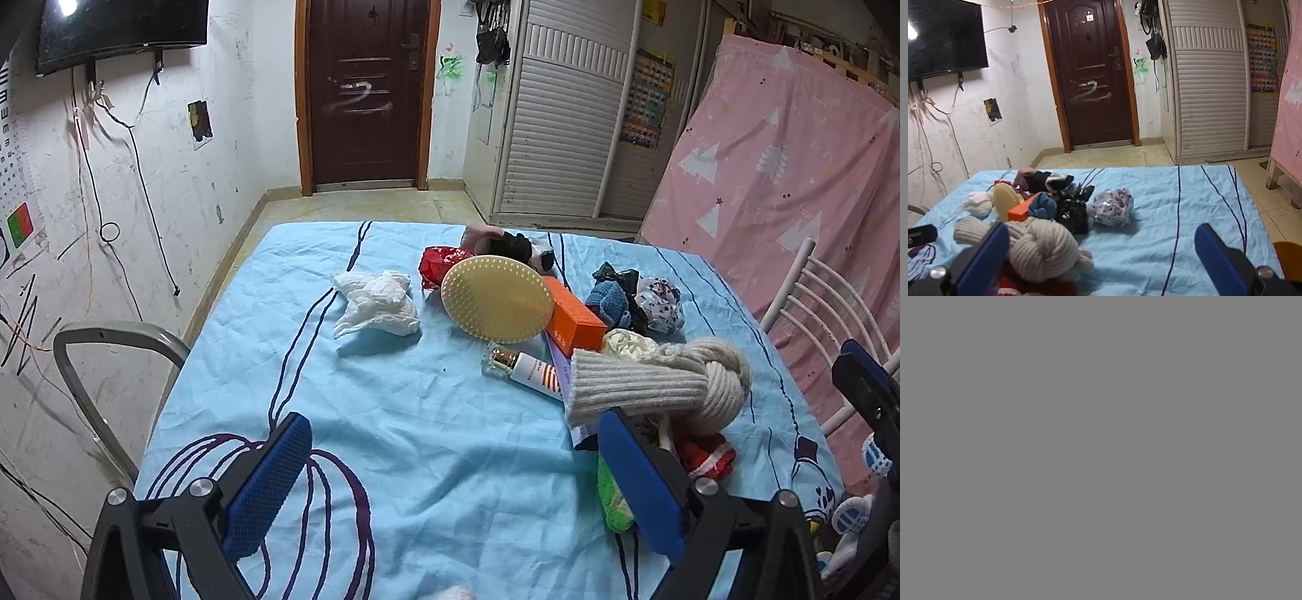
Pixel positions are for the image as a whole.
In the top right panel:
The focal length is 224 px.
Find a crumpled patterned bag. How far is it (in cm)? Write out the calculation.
Pixel: (1113, 207)
Endpoints: (1087, 208), (1132, 208)
Size in pixels = 1132 - 1087 = 45 px
Real size ≈ 5.8 cm
Depth = focal length · real size / size in pixels = 224 · 5.8 / 45 = 28.9 cm
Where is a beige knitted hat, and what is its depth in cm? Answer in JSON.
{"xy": [1044, 248], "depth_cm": 16.9}
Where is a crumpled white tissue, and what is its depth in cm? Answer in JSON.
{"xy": [978, 202], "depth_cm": 33.4}
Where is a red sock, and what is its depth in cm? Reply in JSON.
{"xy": [1036, 295], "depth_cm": 16.0}
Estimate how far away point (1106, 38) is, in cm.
215.5
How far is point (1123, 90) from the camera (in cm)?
237.6
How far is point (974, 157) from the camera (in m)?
1.412
